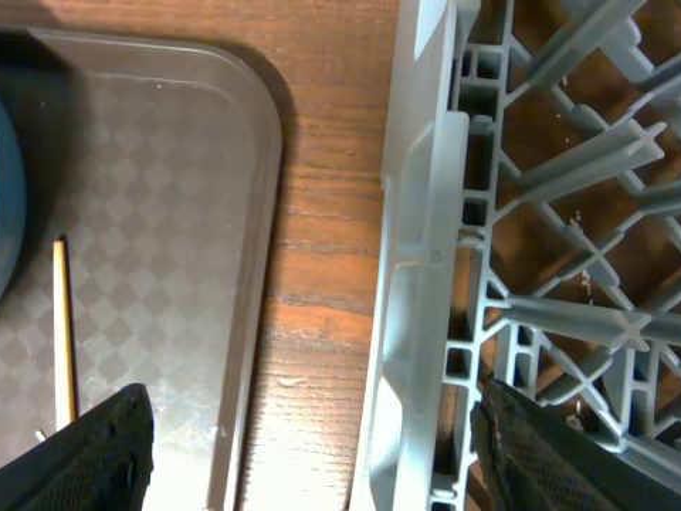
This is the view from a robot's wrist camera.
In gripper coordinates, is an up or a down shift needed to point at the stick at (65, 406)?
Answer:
down
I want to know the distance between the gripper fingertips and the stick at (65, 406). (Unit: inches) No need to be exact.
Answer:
roughly 7in
